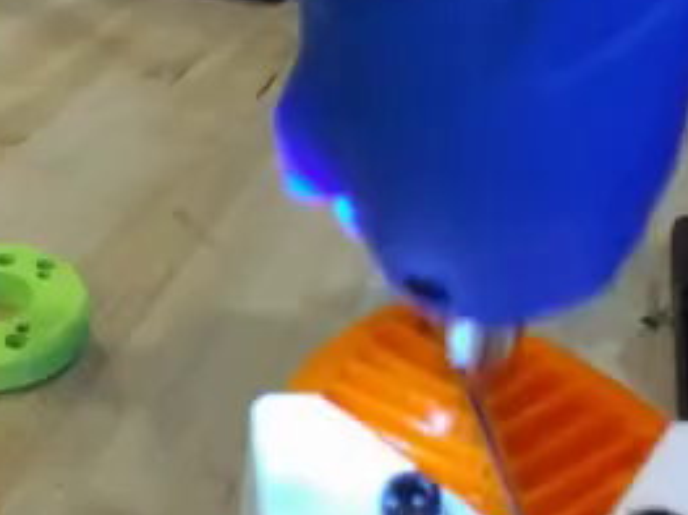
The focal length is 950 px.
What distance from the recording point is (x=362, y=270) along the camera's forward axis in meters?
0.524

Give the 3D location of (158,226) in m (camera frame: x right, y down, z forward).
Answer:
(-0.103, -0.018, 0.520)

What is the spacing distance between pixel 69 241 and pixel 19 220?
3.3cm

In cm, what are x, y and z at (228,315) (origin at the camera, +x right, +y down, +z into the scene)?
(-5.7, 2.8, 46.7)

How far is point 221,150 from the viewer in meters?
0.606

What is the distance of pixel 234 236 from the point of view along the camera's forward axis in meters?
0.527

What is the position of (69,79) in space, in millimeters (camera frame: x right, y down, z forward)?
(-194, -126, 658)

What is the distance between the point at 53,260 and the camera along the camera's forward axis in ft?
1.450

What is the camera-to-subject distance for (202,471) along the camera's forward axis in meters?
0.378

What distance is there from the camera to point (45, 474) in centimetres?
36.0

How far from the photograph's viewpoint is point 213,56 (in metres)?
0.735

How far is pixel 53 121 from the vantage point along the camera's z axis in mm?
602

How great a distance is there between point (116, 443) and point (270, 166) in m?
0.263

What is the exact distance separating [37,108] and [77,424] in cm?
29.8

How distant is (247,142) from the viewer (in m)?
0.623

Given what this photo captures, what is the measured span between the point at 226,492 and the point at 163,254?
0.167m
